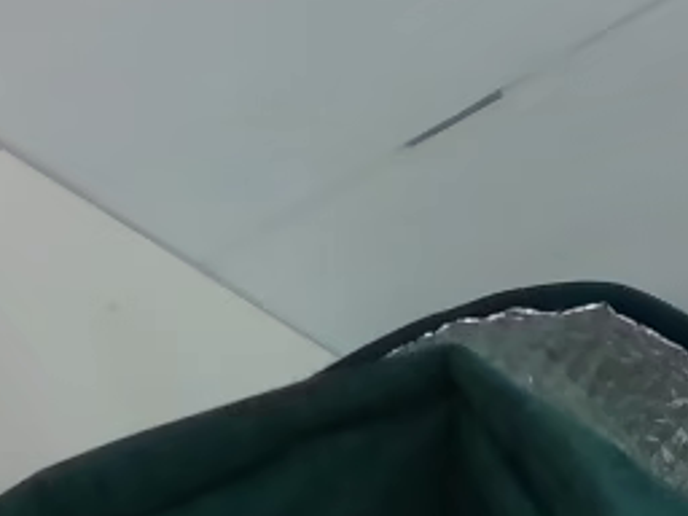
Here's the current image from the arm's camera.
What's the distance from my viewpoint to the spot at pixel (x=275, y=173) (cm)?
62 cm
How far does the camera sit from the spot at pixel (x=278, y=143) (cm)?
60 cm
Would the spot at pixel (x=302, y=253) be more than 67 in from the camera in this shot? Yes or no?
no
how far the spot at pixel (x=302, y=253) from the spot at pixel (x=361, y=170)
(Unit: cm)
6 cm
